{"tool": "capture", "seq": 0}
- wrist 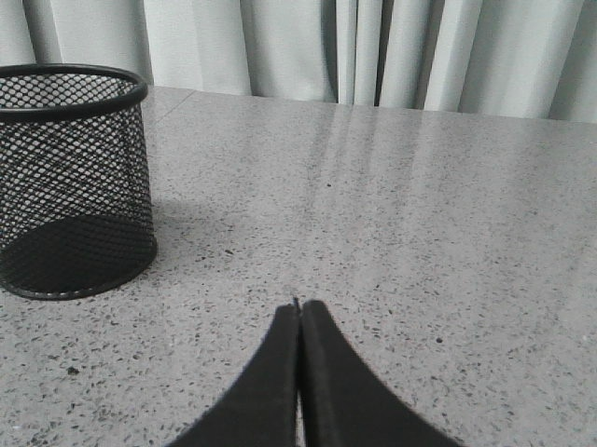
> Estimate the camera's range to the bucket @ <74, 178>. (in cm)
19.9 cm
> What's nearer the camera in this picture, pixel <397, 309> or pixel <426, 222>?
Pixel <397, 309>
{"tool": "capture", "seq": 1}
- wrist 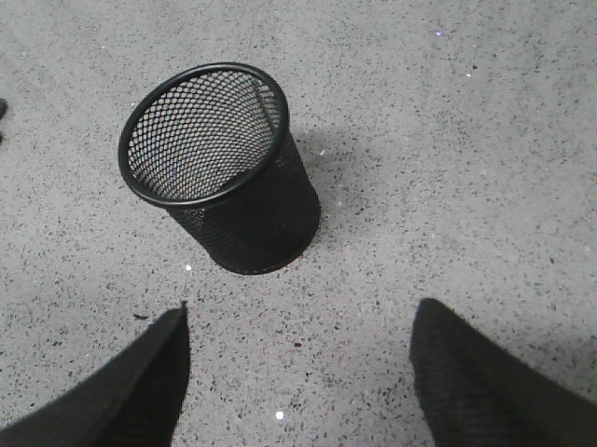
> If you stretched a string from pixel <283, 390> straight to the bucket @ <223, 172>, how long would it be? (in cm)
14.6 cm
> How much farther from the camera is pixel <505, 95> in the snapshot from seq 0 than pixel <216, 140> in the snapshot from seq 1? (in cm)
31.5 cm
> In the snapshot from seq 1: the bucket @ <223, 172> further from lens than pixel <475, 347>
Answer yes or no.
Yes
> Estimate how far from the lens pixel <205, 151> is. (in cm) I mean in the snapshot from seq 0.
40.5 cm
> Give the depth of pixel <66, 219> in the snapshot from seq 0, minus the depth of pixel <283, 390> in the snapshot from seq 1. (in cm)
-4.1 cm
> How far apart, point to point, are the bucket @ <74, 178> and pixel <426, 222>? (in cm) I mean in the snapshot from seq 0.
22.1 cm
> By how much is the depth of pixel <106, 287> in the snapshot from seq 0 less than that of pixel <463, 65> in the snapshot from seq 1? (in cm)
9.3 cm
